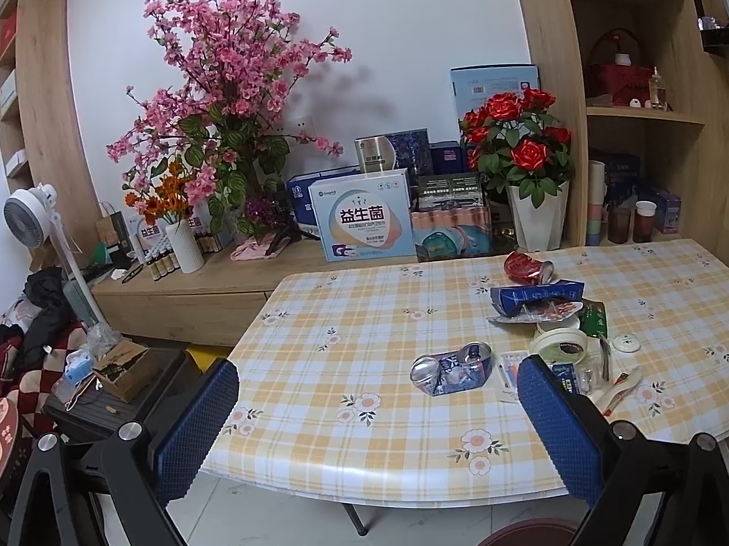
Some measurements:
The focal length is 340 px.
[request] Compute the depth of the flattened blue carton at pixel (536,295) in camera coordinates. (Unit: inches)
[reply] 19.6 in
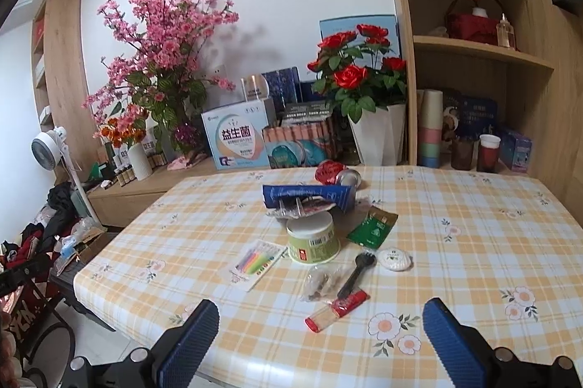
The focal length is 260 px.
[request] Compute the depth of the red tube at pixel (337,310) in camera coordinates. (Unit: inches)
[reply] 12.0 in
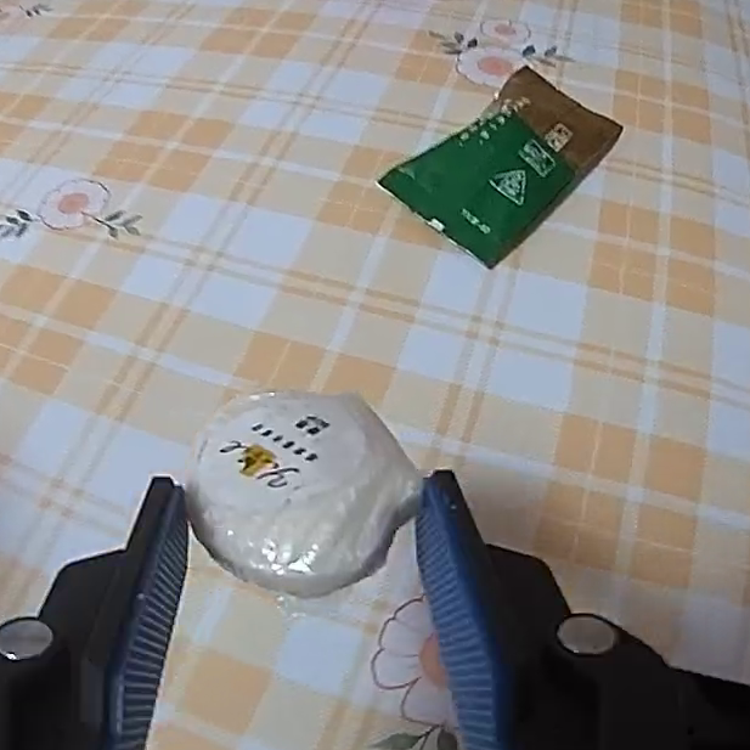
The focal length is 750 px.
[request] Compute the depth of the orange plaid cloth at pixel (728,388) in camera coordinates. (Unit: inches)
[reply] 8.9 in
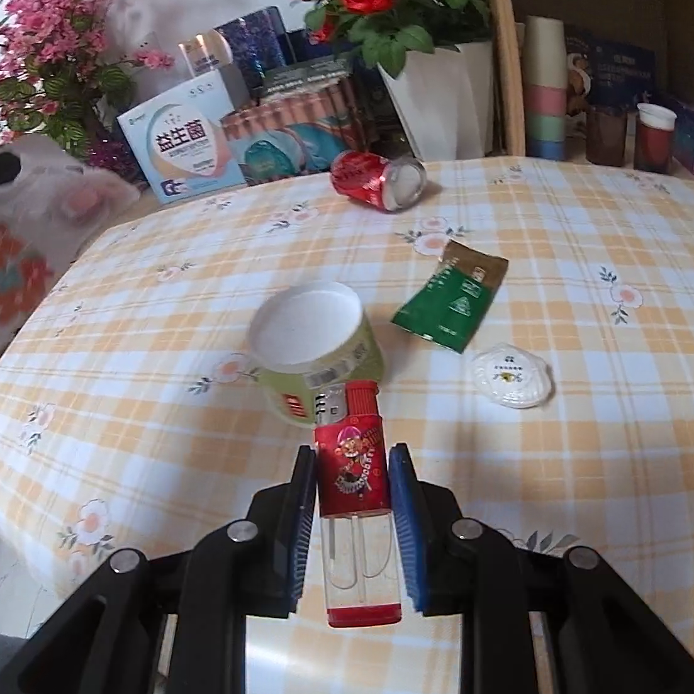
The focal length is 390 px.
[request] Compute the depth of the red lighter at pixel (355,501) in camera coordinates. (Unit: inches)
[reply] 4.6 in
